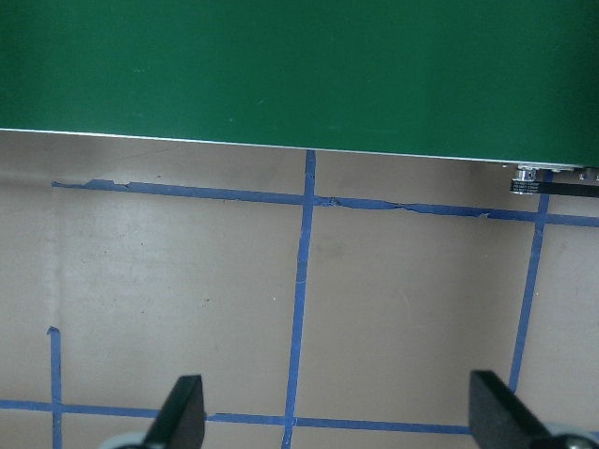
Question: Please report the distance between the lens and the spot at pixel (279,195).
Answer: 17 inches

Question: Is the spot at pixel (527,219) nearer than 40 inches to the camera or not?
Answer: yes

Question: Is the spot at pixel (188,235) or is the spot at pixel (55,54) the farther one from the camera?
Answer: the spot at pixel (188,235)

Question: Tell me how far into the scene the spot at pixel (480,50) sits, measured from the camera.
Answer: 14 inches

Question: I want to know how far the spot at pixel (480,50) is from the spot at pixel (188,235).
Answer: 12 inches

